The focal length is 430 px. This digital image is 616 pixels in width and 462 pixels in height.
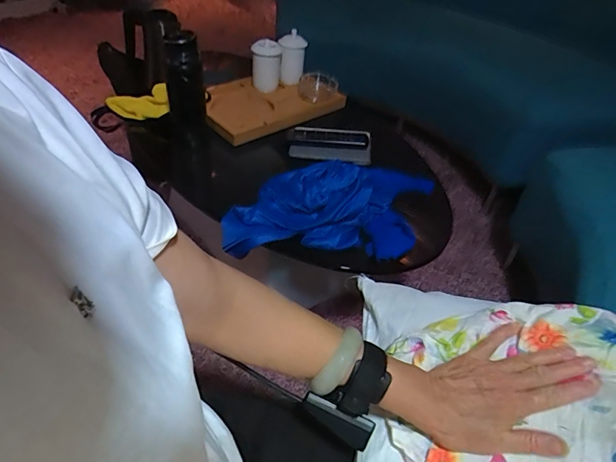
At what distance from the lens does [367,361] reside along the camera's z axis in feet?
1.311

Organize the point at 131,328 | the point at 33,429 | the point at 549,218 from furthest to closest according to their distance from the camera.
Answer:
the point at 549,218, the point at 131,328, the point at 33,429

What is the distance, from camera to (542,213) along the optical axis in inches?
49.58

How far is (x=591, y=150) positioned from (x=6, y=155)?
1298 mm

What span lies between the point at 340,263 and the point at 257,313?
391 mm

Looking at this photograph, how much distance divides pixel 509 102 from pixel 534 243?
0.444 metres

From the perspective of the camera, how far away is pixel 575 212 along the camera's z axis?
118.0cm

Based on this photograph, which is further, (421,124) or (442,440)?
(421,124)

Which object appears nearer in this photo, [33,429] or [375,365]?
[33,429]

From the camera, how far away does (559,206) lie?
121.2 cm

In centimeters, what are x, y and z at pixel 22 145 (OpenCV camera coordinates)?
(-12.7, -3.8, 18.5)

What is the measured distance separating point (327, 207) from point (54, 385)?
65.0 centimetres

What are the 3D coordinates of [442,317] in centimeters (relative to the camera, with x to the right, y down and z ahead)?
(15.1, 9.8, 49.1)

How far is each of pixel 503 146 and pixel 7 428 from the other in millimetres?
1514

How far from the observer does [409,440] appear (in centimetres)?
40.9

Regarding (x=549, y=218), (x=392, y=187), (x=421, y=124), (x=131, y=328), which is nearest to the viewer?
(x=131, y=328)

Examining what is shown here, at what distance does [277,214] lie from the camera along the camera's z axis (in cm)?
79.6

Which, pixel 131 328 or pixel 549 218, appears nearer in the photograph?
pixel 131 328

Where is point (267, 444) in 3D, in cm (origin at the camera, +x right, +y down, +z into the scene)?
(-4.4, 22.9, 45.7)

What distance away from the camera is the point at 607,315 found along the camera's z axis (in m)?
0.456

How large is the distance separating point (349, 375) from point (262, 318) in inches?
3.78

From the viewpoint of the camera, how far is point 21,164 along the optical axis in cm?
18.2

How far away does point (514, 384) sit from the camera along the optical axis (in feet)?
1.357
